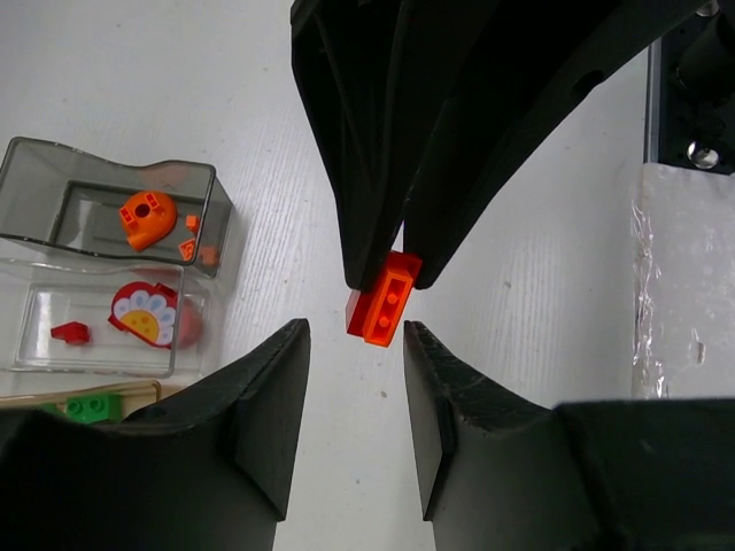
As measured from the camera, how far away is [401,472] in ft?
1.17

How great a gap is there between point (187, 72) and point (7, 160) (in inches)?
6.86

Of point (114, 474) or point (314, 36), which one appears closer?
point (114, 474)

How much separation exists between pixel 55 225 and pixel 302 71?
1.186ft

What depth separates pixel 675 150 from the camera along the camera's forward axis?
1.386ft

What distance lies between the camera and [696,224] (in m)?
0.41

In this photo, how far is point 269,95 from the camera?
426mm

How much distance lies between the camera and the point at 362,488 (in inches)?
13.90

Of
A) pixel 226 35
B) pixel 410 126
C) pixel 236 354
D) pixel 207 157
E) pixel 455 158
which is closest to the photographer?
pixel 410 126

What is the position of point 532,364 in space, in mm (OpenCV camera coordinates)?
(136, 70, 379)

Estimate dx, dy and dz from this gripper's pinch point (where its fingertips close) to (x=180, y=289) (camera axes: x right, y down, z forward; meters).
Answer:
(-0.133, -0.010, 0.178)

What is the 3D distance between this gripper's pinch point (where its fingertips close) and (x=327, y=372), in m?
0.23

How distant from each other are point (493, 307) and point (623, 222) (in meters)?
0.15

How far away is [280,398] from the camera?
0.11 meters

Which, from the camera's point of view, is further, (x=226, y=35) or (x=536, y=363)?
(x=226, y=35)

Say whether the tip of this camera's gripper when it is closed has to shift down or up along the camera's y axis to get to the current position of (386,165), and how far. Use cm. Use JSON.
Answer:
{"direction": "up", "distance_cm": 4.5}

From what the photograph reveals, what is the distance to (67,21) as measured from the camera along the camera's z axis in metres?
0.44

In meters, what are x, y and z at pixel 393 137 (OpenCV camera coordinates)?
(0.005, -0.034, 0.105)

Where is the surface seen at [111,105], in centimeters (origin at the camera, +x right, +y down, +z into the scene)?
(-24.4, -16.7, 41.9)

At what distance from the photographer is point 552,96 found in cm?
10.6

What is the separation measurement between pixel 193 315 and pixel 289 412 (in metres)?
0.27

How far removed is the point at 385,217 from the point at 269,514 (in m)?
0.08

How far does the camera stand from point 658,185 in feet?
1.36

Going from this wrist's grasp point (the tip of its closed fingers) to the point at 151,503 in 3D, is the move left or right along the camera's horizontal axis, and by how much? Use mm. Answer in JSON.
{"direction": "left", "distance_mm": 20}

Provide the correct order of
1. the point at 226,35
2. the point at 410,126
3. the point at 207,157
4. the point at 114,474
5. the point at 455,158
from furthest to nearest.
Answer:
the point at 226,35 > the point at 207,157 > the point at 455,158 > the point at 410,126 > the point at 114,474

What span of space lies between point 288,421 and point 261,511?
29 millimetres

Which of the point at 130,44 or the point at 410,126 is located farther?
the point at 130,44
